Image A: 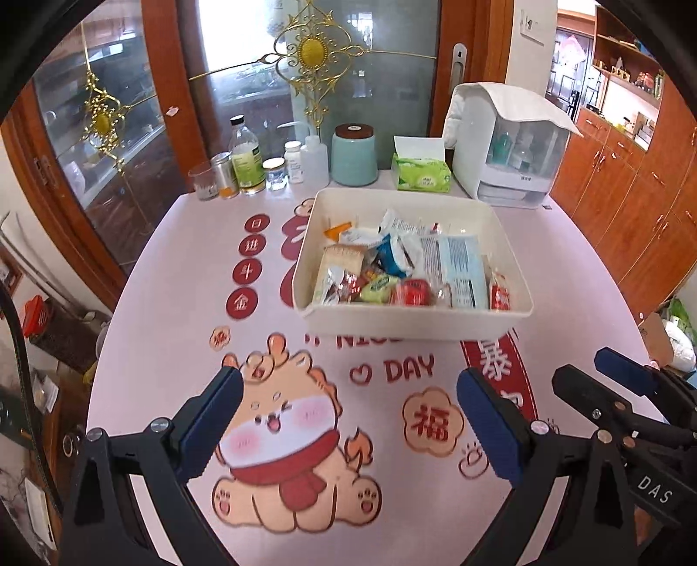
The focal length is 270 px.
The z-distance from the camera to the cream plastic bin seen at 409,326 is 12.8 in.
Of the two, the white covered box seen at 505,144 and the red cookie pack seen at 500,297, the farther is the white covered box.
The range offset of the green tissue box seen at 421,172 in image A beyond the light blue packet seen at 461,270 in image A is 7.6 in.
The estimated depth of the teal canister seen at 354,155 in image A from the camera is 20.7 in.
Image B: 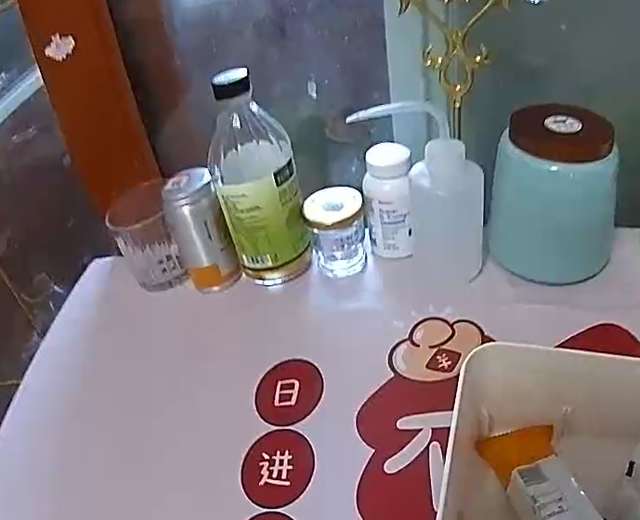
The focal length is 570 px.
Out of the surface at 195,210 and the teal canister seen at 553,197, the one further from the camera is the surface at 195,210.
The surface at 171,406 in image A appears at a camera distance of 11.7 in.
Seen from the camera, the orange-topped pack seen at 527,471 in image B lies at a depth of 12.1 in.
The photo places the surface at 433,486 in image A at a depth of 9.5 in.
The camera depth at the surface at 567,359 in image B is 12.0 in.
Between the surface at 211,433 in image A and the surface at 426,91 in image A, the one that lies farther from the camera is the surface at 426,91 in image A.
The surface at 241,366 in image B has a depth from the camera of 18.3 in.
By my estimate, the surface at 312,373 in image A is 13.2 in from the camera.
